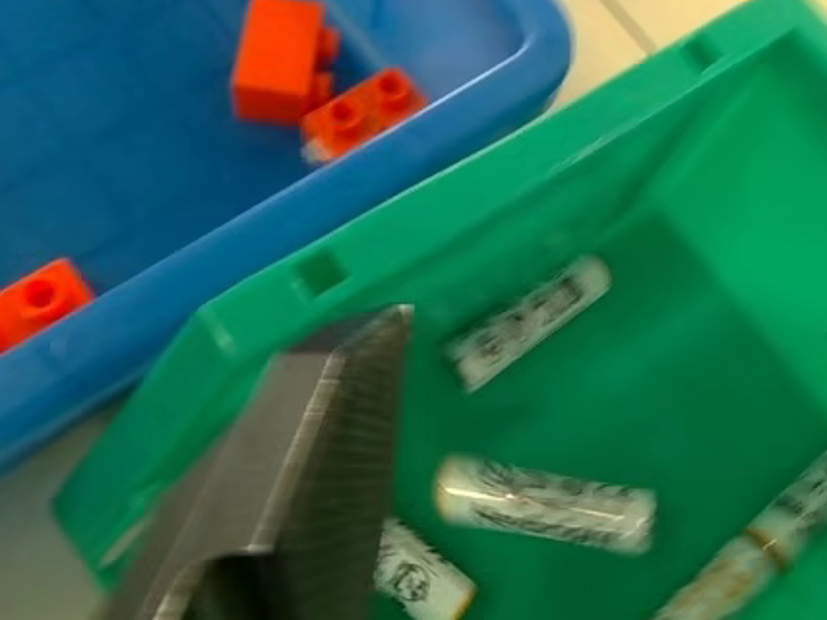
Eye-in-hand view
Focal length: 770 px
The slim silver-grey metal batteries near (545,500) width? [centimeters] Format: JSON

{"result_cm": 1.6}

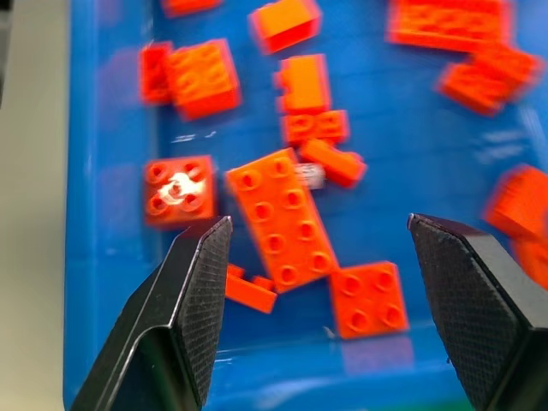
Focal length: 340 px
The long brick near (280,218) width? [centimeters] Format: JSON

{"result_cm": 3.0}

